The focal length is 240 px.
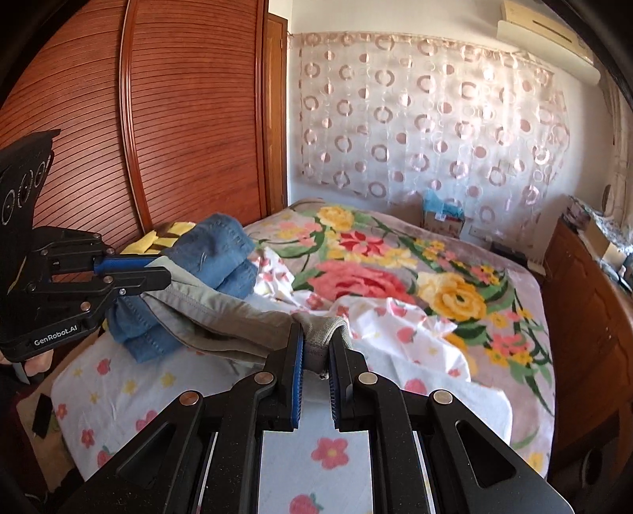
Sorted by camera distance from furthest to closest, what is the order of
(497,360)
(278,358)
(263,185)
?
(263,185), (497,360), (278,358)

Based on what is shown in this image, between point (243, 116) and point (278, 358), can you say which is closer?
point (278, 358)

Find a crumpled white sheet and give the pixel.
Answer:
[395,328]

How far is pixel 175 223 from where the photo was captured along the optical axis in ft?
2.475

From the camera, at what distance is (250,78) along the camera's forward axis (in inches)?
34.68

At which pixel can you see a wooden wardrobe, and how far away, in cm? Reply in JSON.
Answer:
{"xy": [158, 118], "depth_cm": 60.9}

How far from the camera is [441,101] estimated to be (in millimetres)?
1374

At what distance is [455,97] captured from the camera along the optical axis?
4.262 ft

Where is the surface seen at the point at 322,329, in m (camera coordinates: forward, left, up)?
(0.115, -0.004, -0.026)

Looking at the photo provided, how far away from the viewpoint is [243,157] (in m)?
1.055

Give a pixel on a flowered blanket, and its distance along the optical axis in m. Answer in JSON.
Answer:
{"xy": [395, 269], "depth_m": 0.872}

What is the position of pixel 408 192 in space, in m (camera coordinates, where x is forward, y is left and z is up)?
(1.910, -0.795, 0.676)

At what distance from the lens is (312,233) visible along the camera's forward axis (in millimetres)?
1064

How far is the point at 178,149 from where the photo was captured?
0.738 meters

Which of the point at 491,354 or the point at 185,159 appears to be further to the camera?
the point at 185,159

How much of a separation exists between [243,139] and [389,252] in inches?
32.58

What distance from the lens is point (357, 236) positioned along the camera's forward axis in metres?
1.062

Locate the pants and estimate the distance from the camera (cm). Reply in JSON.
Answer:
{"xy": [221, 320], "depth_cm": 15.9}

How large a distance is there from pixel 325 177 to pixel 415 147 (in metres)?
0.874

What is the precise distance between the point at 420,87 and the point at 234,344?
2.088 meters

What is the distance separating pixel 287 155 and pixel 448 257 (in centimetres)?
183.8
